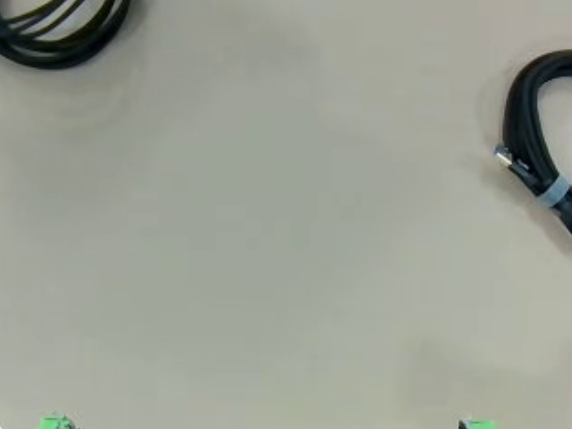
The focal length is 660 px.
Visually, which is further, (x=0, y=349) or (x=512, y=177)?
(x=512, y=177)

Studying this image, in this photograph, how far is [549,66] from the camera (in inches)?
17.11

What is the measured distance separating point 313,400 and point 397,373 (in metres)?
0.06

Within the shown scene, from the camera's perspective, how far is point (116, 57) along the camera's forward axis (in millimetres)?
443

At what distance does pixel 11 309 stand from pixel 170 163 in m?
0.14

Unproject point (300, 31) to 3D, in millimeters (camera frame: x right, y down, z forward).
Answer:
(11, -128, 450)

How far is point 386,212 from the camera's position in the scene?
1.398 ft

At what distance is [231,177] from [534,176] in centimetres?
20.1

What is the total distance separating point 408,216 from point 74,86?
24.4 cm

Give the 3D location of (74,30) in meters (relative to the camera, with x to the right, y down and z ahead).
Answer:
(-0.151, -0.135, 0.447)

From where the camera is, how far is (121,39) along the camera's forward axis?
44.6 centimetres

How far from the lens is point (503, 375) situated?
407mm

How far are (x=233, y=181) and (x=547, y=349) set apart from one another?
0.776ft

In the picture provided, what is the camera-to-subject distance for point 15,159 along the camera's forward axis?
0.43 metres

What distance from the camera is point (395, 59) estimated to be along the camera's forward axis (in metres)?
0.45

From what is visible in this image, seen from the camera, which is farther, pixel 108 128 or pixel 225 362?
pixel 108 128

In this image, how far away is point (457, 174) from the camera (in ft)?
1.42

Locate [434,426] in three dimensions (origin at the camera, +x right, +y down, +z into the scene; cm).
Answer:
(9.6, 13.4, 40.0)

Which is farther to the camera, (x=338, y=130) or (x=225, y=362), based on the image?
(x=338, y=130)

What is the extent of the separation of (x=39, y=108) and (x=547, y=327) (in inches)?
14.86

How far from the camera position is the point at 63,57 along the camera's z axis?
431 mm
